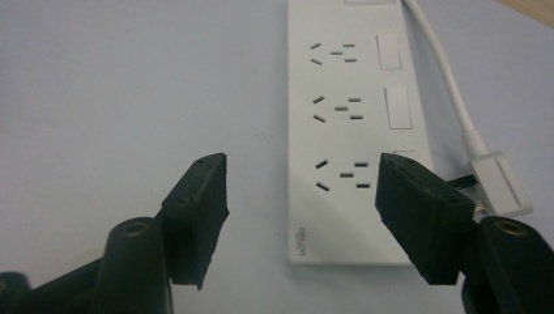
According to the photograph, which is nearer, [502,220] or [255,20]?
[502,220]

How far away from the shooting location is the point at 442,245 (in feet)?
0.23

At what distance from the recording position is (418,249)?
7.7 cm

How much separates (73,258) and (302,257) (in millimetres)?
149

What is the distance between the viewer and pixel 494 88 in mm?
206

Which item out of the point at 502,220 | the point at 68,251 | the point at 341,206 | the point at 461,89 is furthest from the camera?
the point at 461,89

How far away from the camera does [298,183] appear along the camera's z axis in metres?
0.17

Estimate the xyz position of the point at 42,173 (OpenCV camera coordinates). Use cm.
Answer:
(-17.2, 1.2, 20.7)

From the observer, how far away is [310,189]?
0.536ft

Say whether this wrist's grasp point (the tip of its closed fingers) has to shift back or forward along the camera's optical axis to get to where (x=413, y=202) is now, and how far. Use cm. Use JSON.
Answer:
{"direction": "back", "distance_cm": 3.5}

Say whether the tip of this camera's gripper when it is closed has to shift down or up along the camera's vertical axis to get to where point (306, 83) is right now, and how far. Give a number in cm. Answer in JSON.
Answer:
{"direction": "up", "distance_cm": 5.6}

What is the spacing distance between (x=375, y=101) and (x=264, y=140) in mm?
79

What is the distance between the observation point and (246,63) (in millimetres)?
229

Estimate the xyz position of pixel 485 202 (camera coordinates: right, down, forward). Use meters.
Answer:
(0.115, 0.025, 0.156)

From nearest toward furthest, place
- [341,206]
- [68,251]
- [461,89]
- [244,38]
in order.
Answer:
[341,206]
[68,251]
[461,89]
[244,38]

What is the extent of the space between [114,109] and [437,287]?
0.26m

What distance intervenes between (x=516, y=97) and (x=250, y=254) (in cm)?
21.7

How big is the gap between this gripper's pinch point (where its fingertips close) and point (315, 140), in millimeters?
66

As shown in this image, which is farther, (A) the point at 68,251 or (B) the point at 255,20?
(B) the point at 255,20

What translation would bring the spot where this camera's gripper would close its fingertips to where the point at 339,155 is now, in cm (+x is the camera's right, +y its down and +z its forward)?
(2.8, -0.7, 5.7)

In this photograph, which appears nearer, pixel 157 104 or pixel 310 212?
pixel 310 212

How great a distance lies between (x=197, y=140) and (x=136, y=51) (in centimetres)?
10.8

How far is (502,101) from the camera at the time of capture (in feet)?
0.66

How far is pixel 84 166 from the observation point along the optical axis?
8.14 inches

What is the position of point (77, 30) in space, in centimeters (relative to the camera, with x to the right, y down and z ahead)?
(-18.3, -11.6, 25.9)

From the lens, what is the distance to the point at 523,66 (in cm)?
21.1

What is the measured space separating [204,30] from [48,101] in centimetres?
14.1
